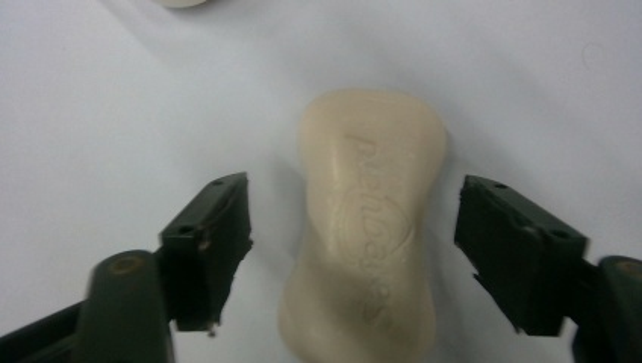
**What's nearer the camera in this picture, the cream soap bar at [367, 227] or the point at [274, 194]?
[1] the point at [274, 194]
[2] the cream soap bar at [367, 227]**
2

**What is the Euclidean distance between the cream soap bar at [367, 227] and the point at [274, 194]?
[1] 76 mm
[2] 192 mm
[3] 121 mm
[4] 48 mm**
4

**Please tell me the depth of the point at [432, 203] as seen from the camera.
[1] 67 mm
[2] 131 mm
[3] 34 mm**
2

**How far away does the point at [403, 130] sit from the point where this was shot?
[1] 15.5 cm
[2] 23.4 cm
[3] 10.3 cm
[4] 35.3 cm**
3

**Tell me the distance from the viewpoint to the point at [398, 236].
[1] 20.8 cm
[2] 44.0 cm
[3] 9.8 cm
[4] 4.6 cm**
3

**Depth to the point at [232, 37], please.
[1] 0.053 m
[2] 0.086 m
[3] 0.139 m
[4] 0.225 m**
3

